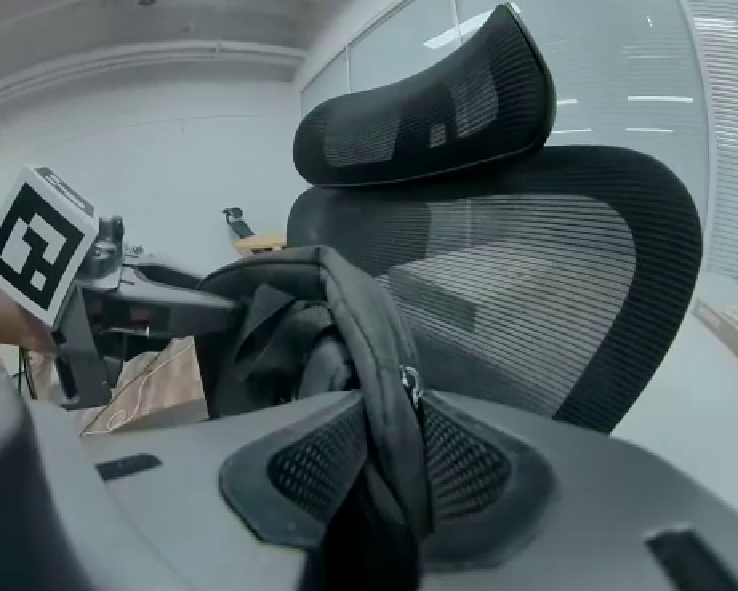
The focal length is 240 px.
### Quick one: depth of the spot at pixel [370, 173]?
about 28.6 centimetres

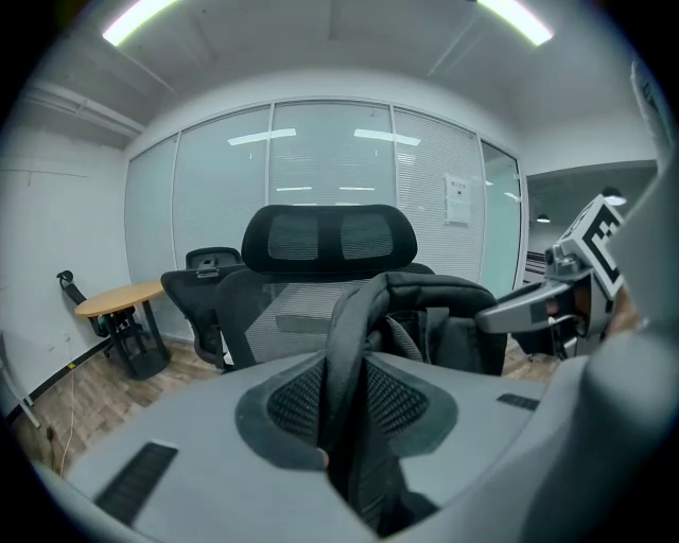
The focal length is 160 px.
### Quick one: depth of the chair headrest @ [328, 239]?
about 34.3 centimetres

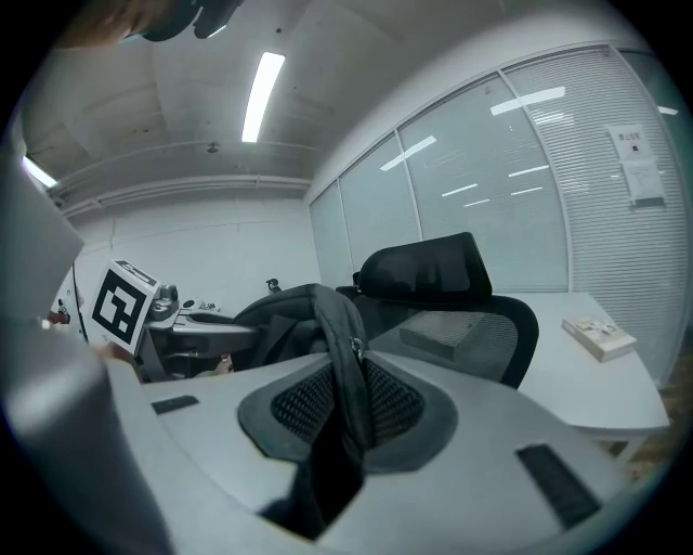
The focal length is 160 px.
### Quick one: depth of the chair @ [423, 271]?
about 39.2 centimetres

